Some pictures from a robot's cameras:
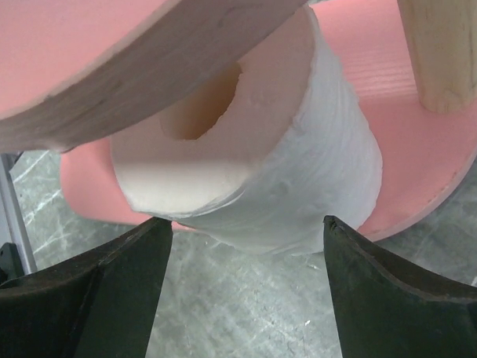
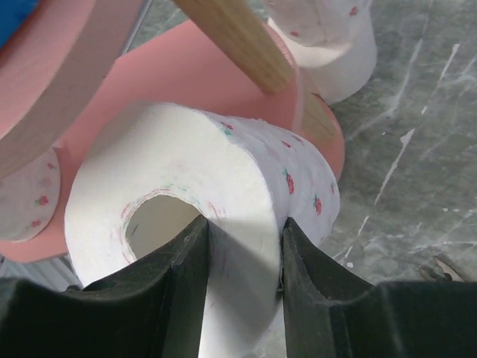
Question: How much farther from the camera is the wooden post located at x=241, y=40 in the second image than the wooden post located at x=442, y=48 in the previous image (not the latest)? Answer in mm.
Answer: 63 mm

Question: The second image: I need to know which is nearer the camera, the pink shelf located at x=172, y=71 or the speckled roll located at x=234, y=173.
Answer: The speckled roll

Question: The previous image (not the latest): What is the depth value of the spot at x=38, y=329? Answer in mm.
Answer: Around 63 mm

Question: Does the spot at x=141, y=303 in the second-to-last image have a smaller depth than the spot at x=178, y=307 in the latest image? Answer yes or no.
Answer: No

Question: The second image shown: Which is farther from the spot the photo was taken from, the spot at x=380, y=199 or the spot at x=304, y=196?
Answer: The spot at x=380, y=199

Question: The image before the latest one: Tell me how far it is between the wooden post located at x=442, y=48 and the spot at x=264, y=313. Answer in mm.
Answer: Around 186 mm

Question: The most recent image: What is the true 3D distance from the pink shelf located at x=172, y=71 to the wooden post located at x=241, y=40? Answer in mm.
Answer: Around 133 mm

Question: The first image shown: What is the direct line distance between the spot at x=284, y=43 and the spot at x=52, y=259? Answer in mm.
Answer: Around 378 mm

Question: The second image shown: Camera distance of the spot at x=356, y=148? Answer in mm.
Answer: Around 414 mm

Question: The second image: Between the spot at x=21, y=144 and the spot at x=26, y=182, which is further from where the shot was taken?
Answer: The spot at x=26, y=182

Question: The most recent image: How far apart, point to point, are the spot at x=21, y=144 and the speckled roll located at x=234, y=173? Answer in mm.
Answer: Around 74 mm

